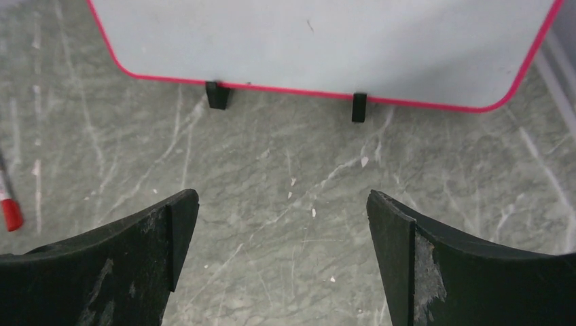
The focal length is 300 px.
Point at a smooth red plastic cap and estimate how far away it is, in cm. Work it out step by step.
Pixel: (13, 214)
Opposite edges: (8, 199), (16, 229)
Apparent size = √((16 − 8)² + (229 − 199)²) = 31 px
Real size ≈ 4.0 cm
Distance from the camera = focal length × real size ÷ apparent size = 300 × 4.0 ÷ 31 = 38.7 cm
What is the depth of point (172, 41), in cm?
30.6
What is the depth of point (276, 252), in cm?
30.4
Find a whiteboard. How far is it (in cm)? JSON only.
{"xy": [435, 53], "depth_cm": 25.0}
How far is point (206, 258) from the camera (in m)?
0.316
